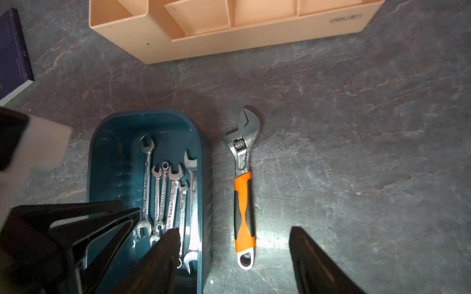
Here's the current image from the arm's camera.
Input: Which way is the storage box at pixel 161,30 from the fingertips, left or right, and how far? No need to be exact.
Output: I'd say 9 centimeters left.
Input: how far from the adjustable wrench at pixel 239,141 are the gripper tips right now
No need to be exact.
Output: About 15 centimeters straight-line.
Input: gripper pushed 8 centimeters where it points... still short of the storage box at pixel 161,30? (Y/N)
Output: Y
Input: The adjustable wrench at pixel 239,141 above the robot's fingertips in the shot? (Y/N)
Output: Y.
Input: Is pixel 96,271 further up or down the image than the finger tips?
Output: In the image, pixel 96,271 appears further down.
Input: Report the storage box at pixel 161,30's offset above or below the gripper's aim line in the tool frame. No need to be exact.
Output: Shift 12 centimeters up.
